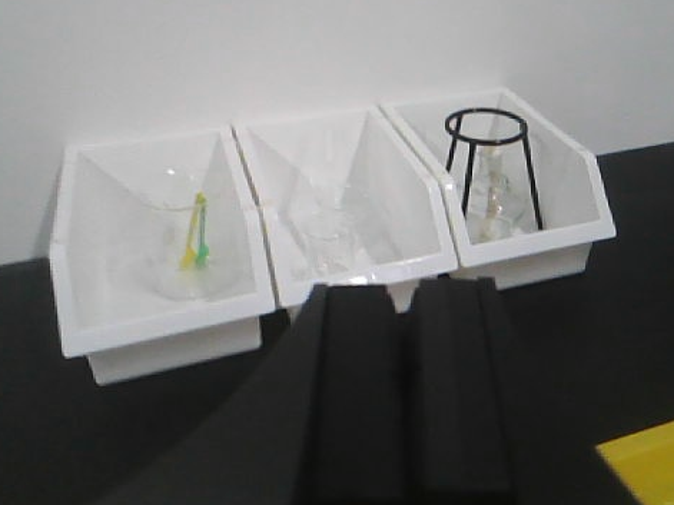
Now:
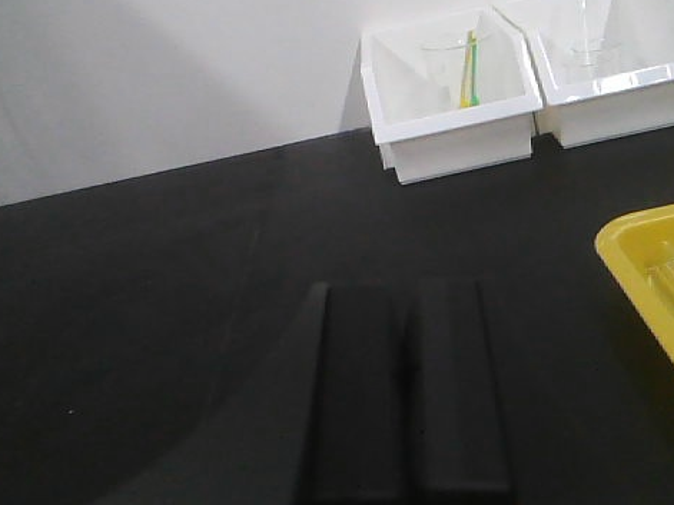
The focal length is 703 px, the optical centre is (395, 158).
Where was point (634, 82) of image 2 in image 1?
[373, 278]
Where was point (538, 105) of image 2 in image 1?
[269, 306]
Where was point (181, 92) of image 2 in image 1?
out of view
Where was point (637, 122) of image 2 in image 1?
hidden
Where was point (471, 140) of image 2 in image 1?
[187, 339]
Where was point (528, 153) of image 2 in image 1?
[256, 345]
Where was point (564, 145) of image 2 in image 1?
hidden
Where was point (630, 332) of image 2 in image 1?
out of view
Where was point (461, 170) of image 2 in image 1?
[173, 366]
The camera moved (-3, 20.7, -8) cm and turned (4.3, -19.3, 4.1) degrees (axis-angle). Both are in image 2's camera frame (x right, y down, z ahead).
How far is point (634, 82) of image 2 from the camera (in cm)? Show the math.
In image 1: (373, 278)
Lens distortion: small
Corrected for the turn = (373, 278) rotated by (-4.3, 19.3, -4.1) degrees = (630, 334)
Disparity in y = 334 − 82 = 252 px
Pixels from centre = 334 − 158 = 176 px
Depth = (focal length × move down − pixels from centre × move ahead) ÷ disparity = (703 × 20.7 − 176 × (-8)) ÷ 252 = (14552.1 − (-1408)) ÷ 252 = 15960.1 ÷ 252 = 63.3 cm
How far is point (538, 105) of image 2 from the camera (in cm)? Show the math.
In image 1: (269, 306)
Lens distortion: small
Corrected for the turn = (269, 306) rotated by (-4.3, 19.3, -4.1) degrees = (521, 363)
Disparity in y = 363 − 105 = 258 px
Pixels from centre = 363 − 158 = 205 px
Depth = (focal length × move down − pixels from centre × move ahead) ÷ disparity = (703 × 20.7 − 205 × (-8)) ÷ 258 = (14552.1 − (-1640)) ÷ 258 = 16192.1 ÷ 258 = 62.8 cm
